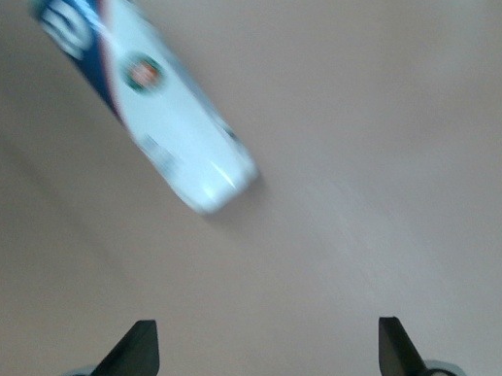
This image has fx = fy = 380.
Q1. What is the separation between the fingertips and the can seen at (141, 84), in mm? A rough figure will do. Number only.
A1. 217

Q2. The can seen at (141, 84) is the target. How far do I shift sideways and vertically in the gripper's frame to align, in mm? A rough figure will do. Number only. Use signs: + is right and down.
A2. [-106, -124]

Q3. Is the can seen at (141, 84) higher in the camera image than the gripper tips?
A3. yes

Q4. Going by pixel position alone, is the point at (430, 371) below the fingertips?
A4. yes

